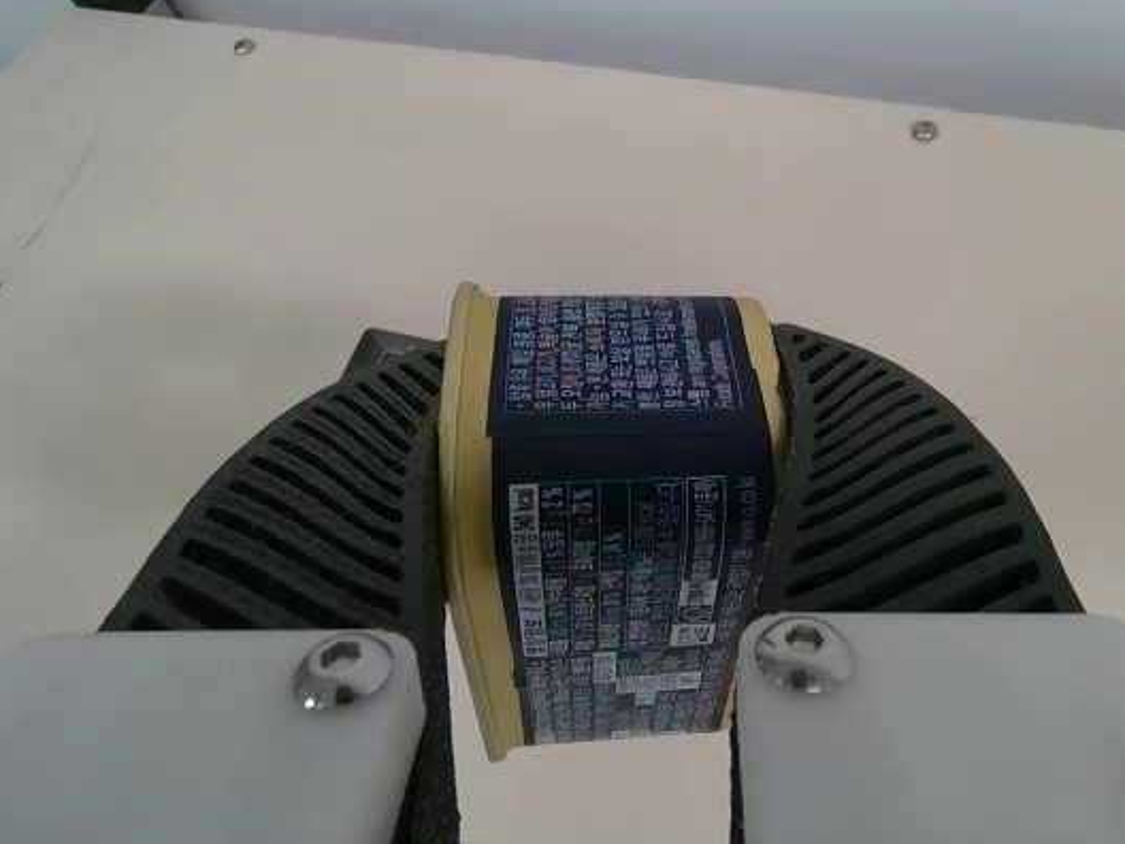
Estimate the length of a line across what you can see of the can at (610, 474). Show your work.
Physical size ≈ 6.7 cm
Edges: (597, 739), (619, 296)
Size in pixels = √((619 - 597)² + (739 - 296)²) = 444 px
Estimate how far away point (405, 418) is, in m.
0.104
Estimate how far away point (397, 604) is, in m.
0.075
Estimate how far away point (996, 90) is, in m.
0.483
